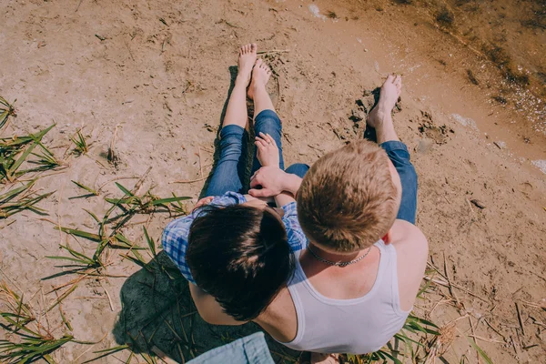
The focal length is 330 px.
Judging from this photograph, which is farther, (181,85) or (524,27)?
(524,27)

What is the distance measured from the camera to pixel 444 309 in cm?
256

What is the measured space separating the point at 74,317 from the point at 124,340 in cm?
38

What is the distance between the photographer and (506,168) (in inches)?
124

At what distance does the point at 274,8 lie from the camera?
344 cm

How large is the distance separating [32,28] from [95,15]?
537 mm

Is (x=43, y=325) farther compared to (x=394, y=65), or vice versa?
(x=394, y=65)

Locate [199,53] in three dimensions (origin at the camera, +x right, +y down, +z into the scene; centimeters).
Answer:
(-68, -120, 307)

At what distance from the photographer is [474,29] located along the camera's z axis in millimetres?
3748

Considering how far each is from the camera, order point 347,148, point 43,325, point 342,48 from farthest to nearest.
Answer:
1. point 342,48
2. point 43,325
3. point 347,148

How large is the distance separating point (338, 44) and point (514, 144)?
2089mm

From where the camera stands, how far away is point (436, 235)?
2789 mm

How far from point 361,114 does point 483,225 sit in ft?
4.67

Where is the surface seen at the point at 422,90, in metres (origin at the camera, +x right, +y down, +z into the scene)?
(1.58, -0.96, 3.47)

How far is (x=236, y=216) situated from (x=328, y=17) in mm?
2938

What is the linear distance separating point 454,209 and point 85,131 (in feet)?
10.4

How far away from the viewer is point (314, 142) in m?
2.98

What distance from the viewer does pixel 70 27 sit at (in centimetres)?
296

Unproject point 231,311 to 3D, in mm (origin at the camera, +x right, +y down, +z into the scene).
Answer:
(-194, 606, 1542)

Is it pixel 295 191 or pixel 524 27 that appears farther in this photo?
pixel 524 27

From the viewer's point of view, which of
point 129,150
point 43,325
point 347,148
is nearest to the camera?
point 347,148

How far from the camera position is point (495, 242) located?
2.79m

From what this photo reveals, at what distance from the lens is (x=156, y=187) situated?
104 inches
